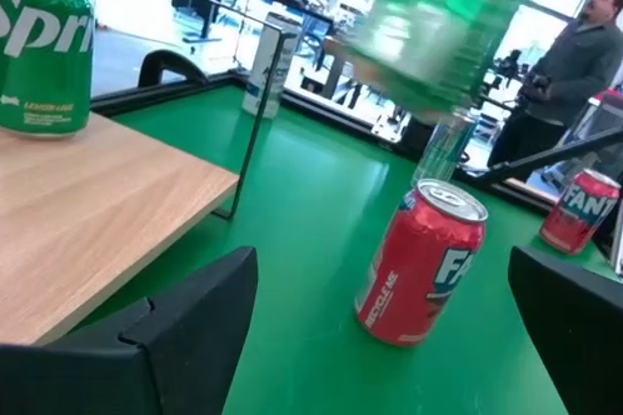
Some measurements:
Would the gripper have to move left or right to meet the green Sprite can at 35,6?
=> left
Relative to the hand, does the red can at 433,240 fall on the left or right?
=> right
How much up-down offset separates the green Sprite can at 35,6 from the TCP's approach line in the tool frame, in cm?
=> up by 8.1 cm
If the end effector travels 37 cm straight along where it's pointed, does it stop short of the green Sprite can at 35,6? True or false?
=> false
How far ahead of your fingertips is the red can at 433,240, counting only the way the gripper faces, in cm?
=> 15.5 cm
